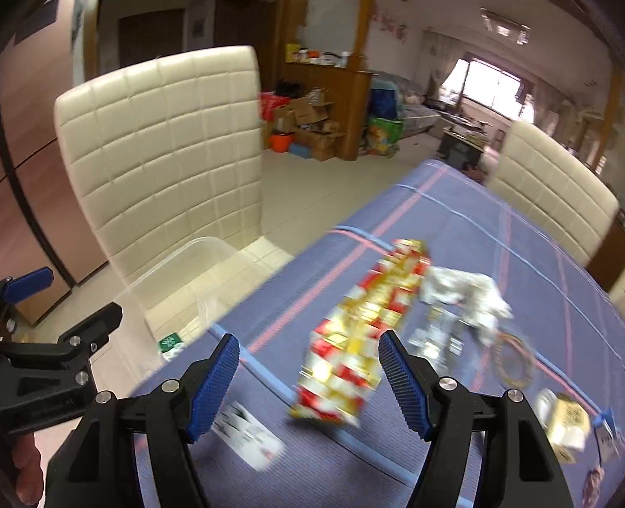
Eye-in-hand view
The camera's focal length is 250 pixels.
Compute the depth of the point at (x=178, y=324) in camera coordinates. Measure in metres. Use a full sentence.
The point at (x=178, y=324) is at a depth of 0.483 m.
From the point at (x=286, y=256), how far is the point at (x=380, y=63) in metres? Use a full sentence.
As the crow flies, the point at (x=286, y=256) to the point at (x=380, y=63) is 4.145 m.
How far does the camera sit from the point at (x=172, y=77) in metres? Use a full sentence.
The point at (x=172, y=77) lies at roughly 0.301 m from the camera.
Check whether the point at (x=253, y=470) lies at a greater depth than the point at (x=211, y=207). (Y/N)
N.
